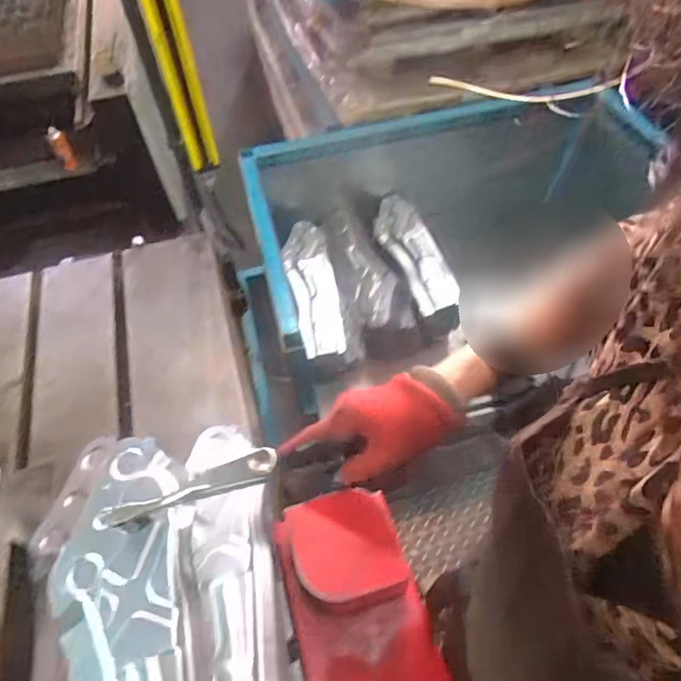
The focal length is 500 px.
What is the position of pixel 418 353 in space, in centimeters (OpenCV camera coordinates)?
(20.1, 3.3, 128.0)

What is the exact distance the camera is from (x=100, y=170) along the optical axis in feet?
7.483

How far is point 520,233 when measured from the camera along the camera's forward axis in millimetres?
1460

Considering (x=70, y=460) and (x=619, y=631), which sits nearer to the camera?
(x=619, y=631)

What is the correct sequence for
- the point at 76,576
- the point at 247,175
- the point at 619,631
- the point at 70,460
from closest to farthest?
1. the point at 619,631
2. the point at 76,576
3. the point at 70,460
4. the point at 247,175

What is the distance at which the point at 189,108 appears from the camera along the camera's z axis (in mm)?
860

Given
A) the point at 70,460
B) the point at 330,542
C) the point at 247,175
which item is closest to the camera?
the point at 330,542

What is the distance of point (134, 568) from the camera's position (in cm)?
42.1

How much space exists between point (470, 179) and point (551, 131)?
237 mm

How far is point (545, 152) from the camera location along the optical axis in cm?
137.7

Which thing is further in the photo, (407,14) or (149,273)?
(407,14)

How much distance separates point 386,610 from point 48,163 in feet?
7.764

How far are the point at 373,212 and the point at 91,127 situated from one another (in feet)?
4.562

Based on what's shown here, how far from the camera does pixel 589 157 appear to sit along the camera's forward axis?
4.540 feet

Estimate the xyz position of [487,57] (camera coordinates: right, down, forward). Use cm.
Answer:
(59.2, -114.1, 201.2)

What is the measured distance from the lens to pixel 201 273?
913mm

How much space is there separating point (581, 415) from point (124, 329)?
75.6cm

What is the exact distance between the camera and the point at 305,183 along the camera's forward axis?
4.421 feet

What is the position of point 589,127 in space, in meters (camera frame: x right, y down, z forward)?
(0.669, -0.571, 1.337)

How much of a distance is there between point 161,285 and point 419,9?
1572 millimetres

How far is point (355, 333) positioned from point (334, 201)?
0.422 m

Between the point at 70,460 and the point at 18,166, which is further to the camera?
the point at 18,166

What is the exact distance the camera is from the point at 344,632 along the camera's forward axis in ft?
1.944
